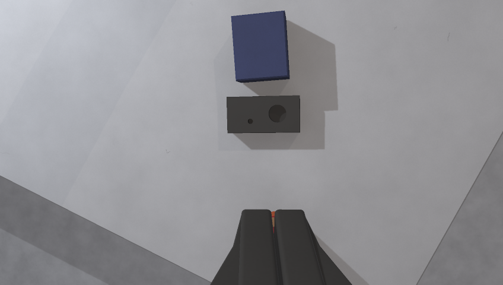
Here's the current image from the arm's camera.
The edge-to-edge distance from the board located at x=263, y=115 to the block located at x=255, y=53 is 1.3 cm.
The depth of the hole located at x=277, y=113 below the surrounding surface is 0.7 cm.
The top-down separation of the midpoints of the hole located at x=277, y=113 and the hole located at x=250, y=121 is 2.5 cm.
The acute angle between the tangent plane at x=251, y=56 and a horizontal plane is 0°.
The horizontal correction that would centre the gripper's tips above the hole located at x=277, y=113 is 3.6 cm.
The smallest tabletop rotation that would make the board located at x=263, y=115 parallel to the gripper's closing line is 2°.
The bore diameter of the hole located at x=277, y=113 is 1.5 cm.
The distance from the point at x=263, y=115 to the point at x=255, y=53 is 5.3 cm.
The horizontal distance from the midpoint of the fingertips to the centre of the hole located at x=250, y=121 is 4.5 cm.
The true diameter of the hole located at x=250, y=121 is 0.5 cm.
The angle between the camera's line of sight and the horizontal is 80°.
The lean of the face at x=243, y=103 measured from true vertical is 90°.
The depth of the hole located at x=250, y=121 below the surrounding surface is 0.6 cm.
